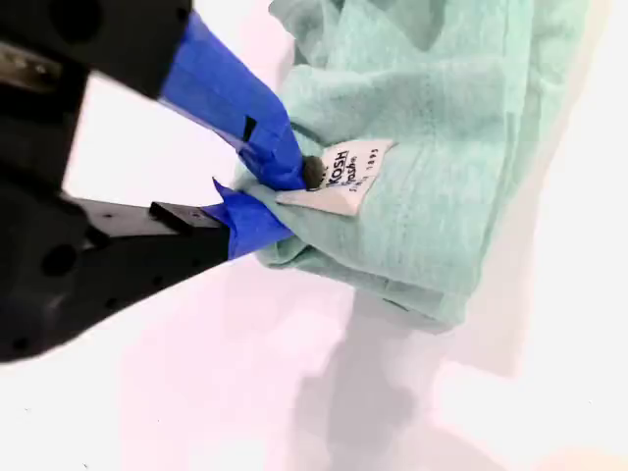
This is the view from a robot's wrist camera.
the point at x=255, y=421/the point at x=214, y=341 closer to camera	the point at x=255, y=421
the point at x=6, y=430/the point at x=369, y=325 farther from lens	the point at x=6, y=430
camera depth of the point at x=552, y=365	12.0 cm
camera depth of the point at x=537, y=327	12.4 cm
